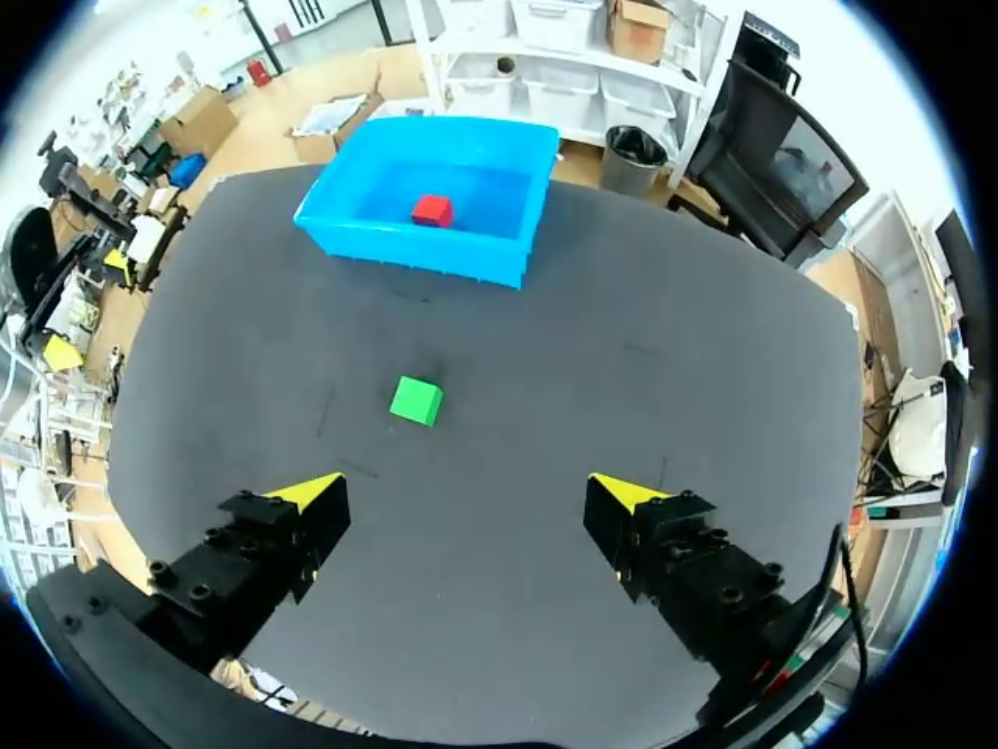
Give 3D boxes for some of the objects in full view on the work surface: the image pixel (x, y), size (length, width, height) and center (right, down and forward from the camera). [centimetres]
1. green cube: [415, 400]; [3.3, 3.0, 2.8]; [-6.2, 2.3, 25.4] cm
2. blue plastic bin: [495, 173]; [23.5, 17.9, 7.0]; [-6.8, -18.7, 28.3] cm

